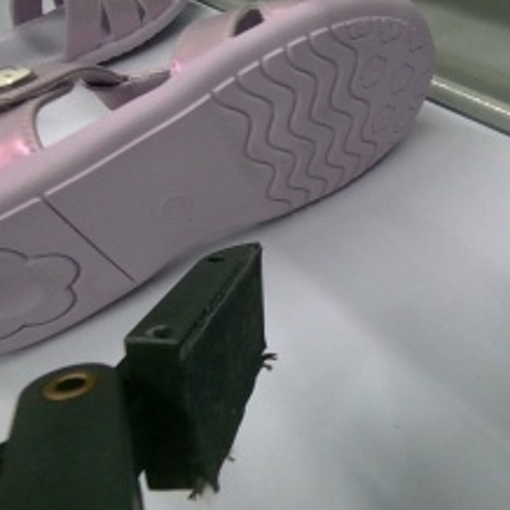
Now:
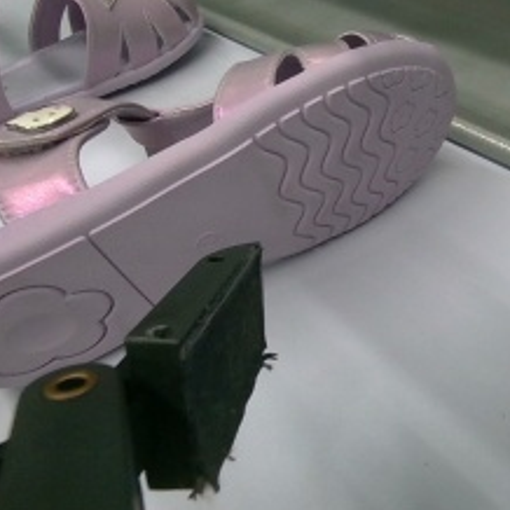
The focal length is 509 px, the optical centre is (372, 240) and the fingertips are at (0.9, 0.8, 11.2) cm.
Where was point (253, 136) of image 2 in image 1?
[211, 91]
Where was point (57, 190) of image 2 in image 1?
[13, 152]
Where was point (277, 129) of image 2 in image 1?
[236, 84]
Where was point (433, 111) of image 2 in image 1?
[409, 66]
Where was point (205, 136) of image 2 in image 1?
[162, 92]
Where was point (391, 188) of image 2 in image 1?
[369, 149]
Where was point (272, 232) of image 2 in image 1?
[243, 196]
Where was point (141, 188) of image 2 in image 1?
[96, 147]
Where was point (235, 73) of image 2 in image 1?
[195, 29]
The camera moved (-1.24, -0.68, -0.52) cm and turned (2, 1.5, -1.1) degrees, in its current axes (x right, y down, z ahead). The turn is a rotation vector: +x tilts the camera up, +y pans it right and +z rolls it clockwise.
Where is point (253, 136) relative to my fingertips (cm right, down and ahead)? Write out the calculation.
In image 1: (211, 91)
Lens distortion: small
With the camera's turn undone = (211, 91) rotated by (-2, -1.5, 1.1) degrees = (201, 106)
Disparity in x = 201 - 253 = -52 px
Pixels from centre = 201 - 372 = -171 px
Depth = (focal length * move right - pixels from centre * move ahead) / disparity = (509 * (-1.24) - (-171) * (-0.52)) / (-52) = (-631.16 - 88.92) / (-52) = -720.08 / (-52) = 13.8 cm
Right of the camera = (x - centre x) * depth / focal length = (253 - 372) * 13.8 / 509 = -3.2 cm
Down from the camera = (y - centre y) * depth / focal length = (136 - 240) * 13.8 / 509 = -2.8 cm
From the fingertips = (right, down, depth) - fingertips = (-3.2, -2.8, 13.8) - (0.9, 0.8, 11.2) = (-4.1, -3.6, 2.6) cm
Between the fingers? no
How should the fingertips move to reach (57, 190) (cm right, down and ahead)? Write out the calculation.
In image 1: (13, 152)
Lens distortion: small
With the camera's turn undone = (13, 152) rotated by (-2, -1.5, 1.1) degrees = (-4, 162)
Disparity in x = -4 - 57 = -61 px
Pixels from centre = -4 - 372 = -376 px
Depth = (focal length * move right - pixels from centre * move ahead) / disparity = (509 * (-1.24) - (-376) * (-0.52)) / (-61) = (-631.16 - 195.52) / (-61) = -826.68 / (-61) = 13.6 cm
Right of the camera = (x - centre x) * depth / focal length = (57 - 372) * 13.6 / 509 = -8.4 cm
Down from the camera = (y - centre y) * depth / focal length = (190 - 240) * 13.6 / 509 = -1.3 cm
From the fingertips = (right, down, depth) - fingertips = (-8.4, -1.3, 13.6) - (0.9, 0.8, 11.2) = (-9.3, -2.1, 2.4) cm
Between the fingers? no
